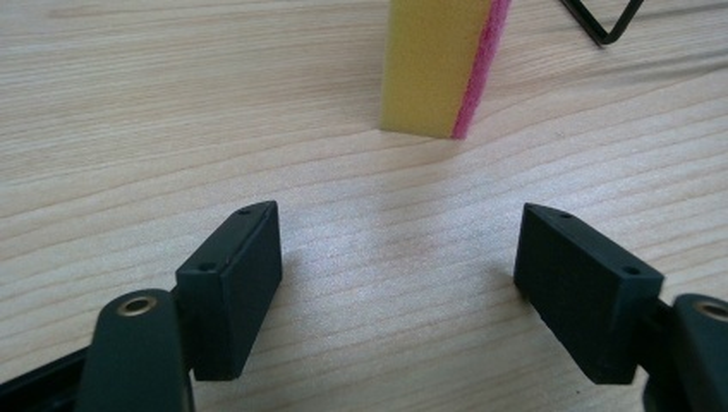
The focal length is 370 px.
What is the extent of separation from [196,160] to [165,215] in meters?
0.02

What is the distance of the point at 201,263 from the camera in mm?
65

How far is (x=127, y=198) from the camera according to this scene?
0.12 metres

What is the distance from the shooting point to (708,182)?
125 mm

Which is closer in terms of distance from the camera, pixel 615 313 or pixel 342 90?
pixel 615 313

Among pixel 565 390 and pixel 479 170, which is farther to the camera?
pixel 479 170

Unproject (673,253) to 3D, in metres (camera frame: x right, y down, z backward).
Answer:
(0.094, 0.014, -0.112)

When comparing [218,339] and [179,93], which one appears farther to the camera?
[179,93]

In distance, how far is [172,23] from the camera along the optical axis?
0.16 metres

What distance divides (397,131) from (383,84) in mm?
20

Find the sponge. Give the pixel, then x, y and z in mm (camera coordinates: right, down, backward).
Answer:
(442, 66), at (22, -40, -106)

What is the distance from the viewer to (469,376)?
0.10 meters

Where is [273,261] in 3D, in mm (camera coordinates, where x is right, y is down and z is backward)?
(-21, 13, -87)

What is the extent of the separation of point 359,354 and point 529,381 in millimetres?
44

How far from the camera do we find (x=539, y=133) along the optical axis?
13.4cm

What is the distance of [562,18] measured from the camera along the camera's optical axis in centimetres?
16.7

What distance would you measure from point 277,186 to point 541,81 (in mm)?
111

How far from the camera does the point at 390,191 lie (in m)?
0.12

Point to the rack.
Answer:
(606, 21)
